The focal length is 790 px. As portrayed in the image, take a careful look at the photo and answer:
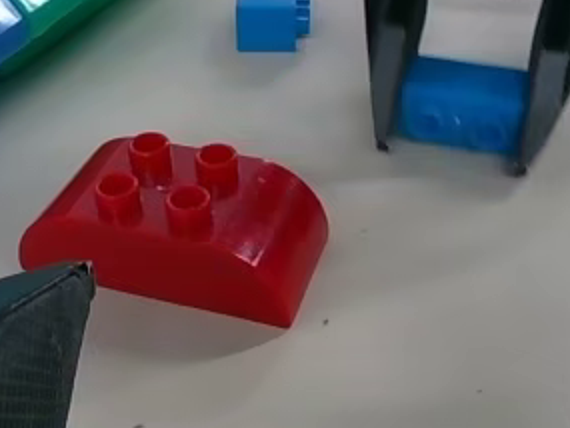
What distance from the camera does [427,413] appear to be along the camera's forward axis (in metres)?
0.140

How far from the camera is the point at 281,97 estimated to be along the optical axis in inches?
8.97

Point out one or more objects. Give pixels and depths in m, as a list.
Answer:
- smaller blue block (269, 7): 0.241 m

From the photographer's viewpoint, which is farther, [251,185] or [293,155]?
[293,155]

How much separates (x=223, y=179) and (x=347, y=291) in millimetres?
35

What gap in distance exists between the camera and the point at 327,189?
0.193 m

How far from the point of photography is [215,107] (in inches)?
8.82

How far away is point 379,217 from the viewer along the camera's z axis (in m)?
0.184

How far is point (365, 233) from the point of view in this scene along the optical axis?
0.180m

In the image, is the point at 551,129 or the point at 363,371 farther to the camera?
the point at 551,129

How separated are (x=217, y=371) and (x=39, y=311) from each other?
69mm

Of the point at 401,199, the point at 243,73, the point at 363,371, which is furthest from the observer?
the point at 243,73

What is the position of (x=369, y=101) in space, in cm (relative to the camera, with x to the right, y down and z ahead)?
(2.4, -3.2, 22.4)

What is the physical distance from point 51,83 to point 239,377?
0.419 feet

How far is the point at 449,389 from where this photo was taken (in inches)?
5.65

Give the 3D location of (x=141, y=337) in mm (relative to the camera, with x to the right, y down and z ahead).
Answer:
(-28, 25, 156)

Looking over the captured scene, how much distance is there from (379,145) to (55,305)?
0.422 feet

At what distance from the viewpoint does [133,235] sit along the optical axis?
6.12 inches
